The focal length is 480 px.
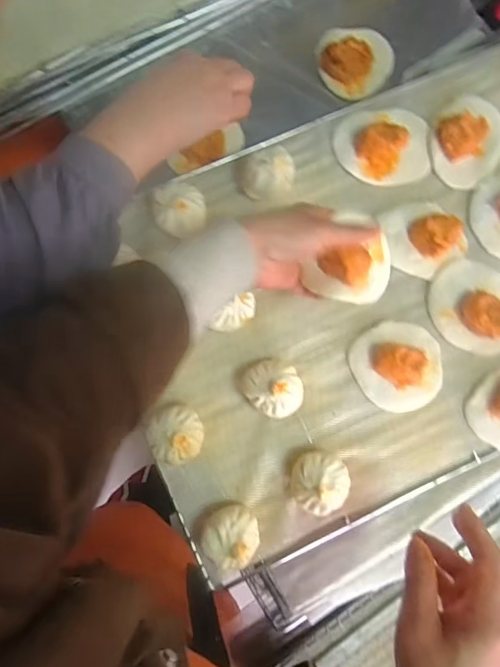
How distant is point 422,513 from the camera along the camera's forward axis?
49.3 cm

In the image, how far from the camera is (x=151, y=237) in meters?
0.490

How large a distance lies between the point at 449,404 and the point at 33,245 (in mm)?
407

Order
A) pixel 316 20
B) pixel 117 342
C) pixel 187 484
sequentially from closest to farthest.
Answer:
pixel 117 342 → pixel 187 484 → pixel 316 20

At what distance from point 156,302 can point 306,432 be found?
245mm

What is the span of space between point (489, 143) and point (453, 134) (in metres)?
0.052

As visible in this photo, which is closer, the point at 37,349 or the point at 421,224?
the point at 37,349

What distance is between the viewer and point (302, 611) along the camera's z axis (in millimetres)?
481

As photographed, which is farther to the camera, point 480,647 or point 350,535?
point 350,535

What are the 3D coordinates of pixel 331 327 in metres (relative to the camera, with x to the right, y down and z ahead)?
(0.082, -0.006, 0.490)

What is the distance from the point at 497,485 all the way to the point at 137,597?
42.1cm

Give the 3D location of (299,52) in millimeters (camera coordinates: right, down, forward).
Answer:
(58, -335, 577)

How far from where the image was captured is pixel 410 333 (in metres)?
0.496

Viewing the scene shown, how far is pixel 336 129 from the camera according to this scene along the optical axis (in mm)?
506

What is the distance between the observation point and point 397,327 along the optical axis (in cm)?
49.7

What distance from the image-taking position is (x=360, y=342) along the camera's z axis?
1.606 feet

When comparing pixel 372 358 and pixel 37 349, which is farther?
pixel 372 358

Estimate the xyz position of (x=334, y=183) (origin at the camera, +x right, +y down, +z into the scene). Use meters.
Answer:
(0.089, -0.159, 0.511)

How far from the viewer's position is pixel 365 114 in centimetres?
51.1

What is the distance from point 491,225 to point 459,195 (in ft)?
0.149

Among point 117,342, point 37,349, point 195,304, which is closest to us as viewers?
point 37,349

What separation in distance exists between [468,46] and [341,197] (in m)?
0.263

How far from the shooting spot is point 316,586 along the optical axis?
0.482 metres
